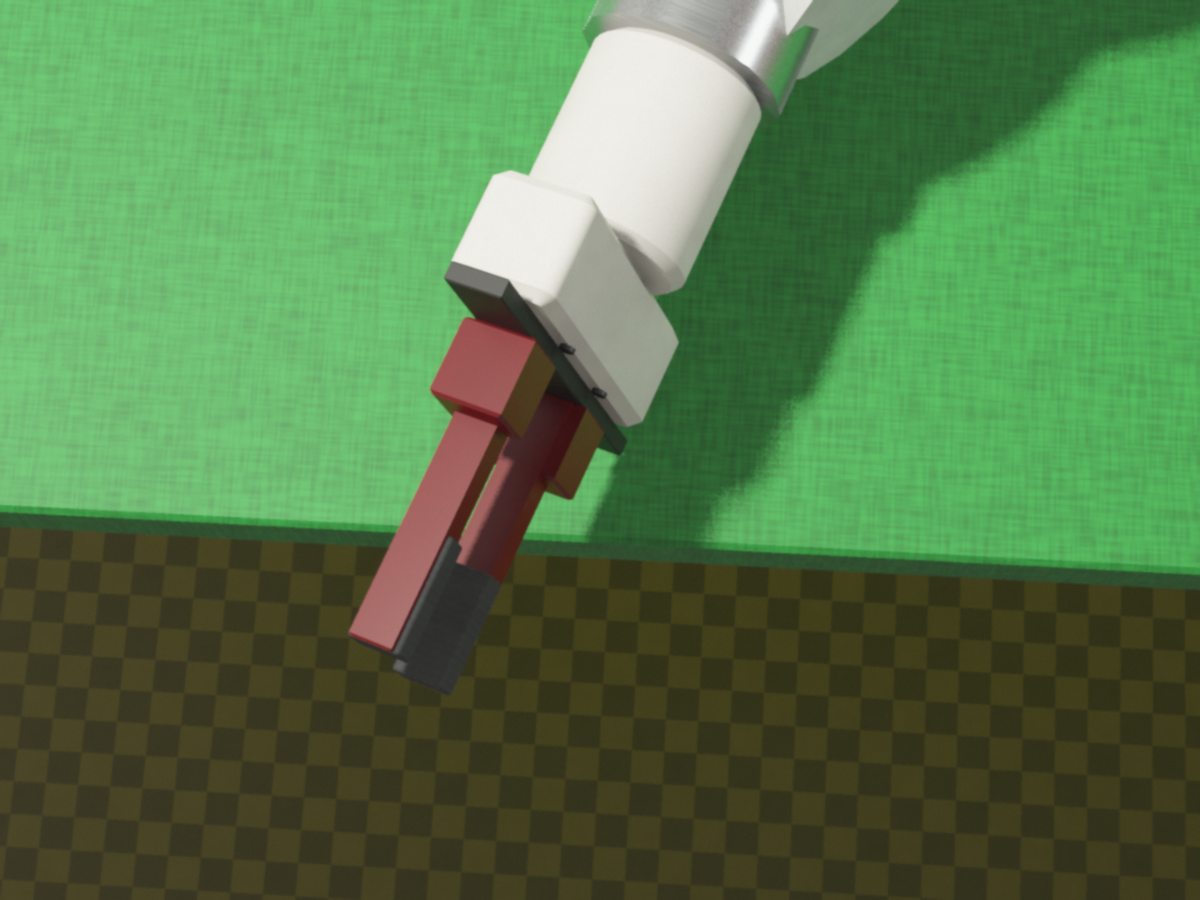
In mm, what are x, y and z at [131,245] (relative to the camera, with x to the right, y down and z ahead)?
(-158, -69, 808)

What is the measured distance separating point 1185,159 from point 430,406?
268 millimetres

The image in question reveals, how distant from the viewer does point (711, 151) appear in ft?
2.291

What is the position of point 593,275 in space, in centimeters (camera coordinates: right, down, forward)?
(-0.2, -4.9, 67.2)

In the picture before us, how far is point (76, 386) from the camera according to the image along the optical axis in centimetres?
79.7

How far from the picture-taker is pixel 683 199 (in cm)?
69.3

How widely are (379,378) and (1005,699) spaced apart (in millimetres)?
994

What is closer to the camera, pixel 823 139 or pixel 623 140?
pixel 623 140

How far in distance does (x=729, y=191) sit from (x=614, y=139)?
126mm

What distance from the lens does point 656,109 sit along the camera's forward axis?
692mm

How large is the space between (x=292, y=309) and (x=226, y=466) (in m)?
0.057

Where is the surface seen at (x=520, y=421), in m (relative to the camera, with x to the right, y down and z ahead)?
(-0.022, -0.008, 0.672)

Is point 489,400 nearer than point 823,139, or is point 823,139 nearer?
point 489,400

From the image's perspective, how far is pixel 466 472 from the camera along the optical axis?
0.668m

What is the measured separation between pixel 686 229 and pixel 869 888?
1.054 metres

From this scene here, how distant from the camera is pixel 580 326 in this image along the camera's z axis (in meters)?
0.675

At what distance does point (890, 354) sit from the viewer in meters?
0.795

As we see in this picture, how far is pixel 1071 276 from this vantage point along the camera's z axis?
0.801 meters

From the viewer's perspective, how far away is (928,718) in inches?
66.84

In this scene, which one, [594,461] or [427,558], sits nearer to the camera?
[427,558]

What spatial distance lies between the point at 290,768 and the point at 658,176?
1077 mm
